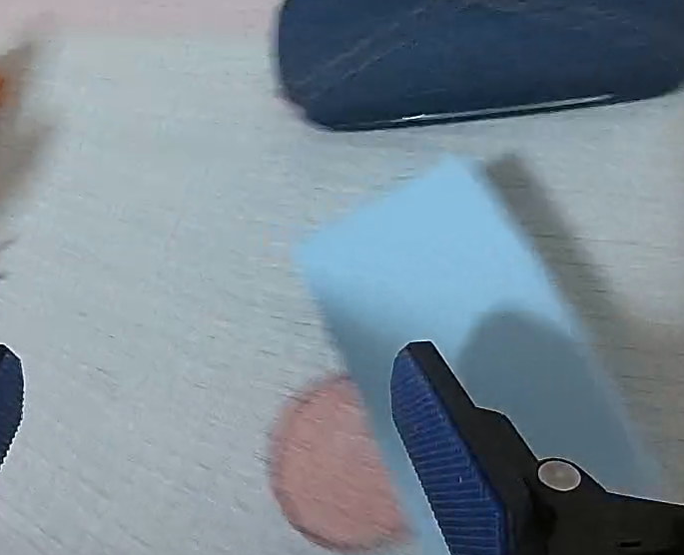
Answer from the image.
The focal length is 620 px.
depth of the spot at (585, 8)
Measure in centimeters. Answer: It's about 17cm away.
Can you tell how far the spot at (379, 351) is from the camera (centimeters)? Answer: Depth: 16cm.
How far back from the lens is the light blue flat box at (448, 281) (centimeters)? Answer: The light blue flat box at (448, 281) sits about 16cm away.
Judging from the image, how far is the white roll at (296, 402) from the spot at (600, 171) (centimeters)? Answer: No white roll in view, so I can't say.
